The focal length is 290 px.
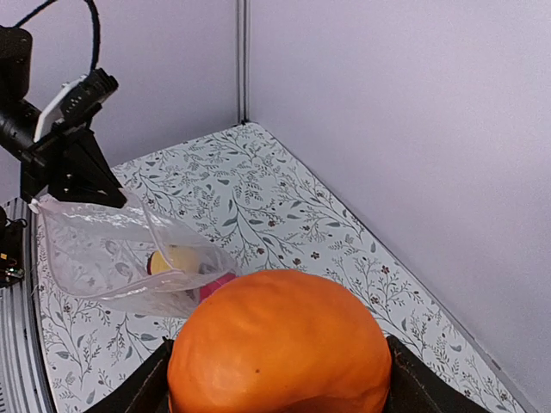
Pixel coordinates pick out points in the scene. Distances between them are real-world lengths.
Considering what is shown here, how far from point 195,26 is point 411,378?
0.840 meters

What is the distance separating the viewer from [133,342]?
42.2cm

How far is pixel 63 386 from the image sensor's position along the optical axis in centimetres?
34.0

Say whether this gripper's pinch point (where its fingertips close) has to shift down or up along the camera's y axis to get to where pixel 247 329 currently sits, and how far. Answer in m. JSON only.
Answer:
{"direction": "up", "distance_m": 0.021}

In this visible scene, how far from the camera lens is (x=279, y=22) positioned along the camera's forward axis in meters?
0.617

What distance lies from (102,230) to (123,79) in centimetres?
55.5

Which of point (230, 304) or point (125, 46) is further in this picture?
point (125, 46)

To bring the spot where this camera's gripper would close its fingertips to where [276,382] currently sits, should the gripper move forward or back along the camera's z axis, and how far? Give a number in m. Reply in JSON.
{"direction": "back", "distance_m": 0.033}

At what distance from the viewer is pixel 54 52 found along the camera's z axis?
0.489 meters

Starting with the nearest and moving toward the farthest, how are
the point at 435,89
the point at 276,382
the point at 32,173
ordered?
the point at 276,382, the point at 32,173, the point at 435,89

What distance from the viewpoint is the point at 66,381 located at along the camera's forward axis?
34.9 centimetres

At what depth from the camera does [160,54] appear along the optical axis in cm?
66.6

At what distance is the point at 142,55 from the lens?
0.637m

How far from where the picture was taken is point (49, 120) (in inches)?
8.01

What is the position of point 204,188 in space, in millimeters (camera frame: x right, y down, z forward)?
(-173, -38, 687)

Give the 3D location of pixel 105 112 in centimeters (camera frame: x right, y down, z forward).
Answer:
(-46.3, -24.9, 67.2)

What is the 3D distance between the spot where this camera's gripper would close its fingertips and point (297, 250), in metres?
0.488

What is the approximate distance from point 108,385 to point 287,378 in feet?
1.584

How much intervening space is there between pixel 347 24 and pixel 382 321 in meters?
0.547

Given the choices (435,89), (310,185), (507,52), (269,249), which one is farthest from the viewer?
(310,185)

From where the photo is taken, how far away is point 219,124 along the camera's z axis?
92.9 centimetres

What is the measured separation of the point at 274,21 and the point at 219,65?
234mm

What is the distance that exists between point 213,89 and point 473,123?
0.720 metres

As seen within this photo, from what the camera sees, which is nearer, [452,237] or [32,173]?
[32,173]

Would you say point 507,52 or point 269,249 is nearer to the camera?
point 507,52

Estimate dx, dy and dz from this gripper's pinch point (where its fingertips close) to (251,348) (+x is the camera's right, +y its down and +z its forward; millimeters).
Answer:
(-7, -18, -29)

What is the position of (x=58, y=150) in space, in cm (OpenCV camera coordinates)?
(-20.0, -5.0, 21.3)
